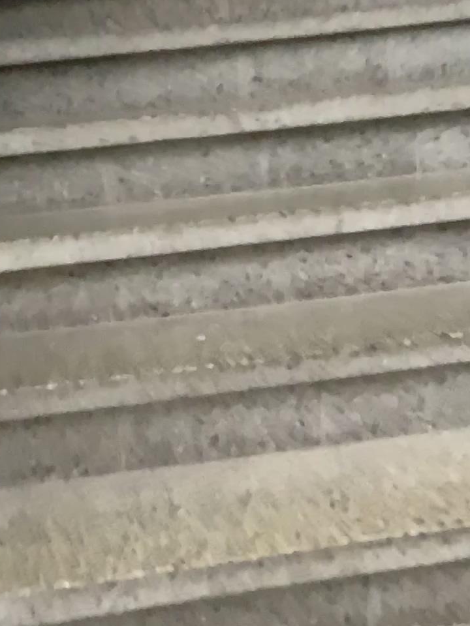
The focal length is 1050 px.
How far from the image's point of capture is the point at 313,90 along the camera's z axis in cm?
220

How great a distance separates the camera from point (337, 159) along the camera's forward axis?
2.06 meters

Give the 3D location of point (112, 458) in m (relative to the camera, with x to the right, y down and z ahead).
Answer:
(-0.18, 0.21, 1.56)

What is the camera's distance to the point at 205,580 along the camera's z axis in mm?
1260

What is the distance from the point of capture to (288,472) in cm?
150

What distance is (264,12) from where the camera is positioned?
2350mm

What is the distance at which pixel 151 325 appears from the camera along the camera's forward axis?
175 centimetres

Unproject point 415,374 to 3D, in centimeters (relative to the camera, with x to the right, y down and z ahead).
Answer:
(27, 9, 156)

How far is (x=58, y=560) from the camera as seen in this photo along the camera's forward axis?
131 centimetres

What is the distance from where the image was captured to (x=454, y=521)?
130 cm

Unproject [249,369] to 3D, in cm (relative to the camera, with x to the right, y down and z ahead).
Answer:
(2, 8, 154)

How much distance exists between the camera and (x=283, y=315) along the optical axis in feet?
5.50

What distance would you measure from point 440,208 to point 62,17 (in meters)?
1.11
